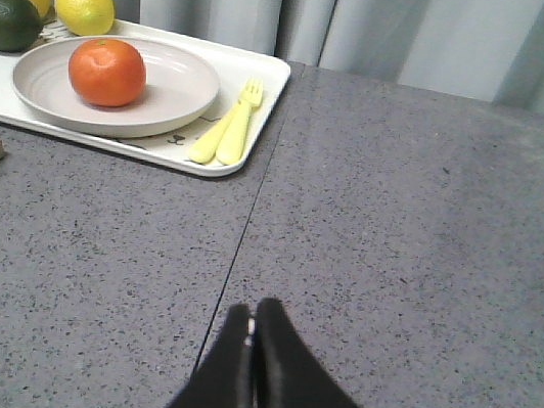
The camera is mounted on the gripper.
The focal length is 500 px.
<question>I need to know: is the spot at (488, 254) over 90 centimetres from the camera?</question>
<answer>No</answer>
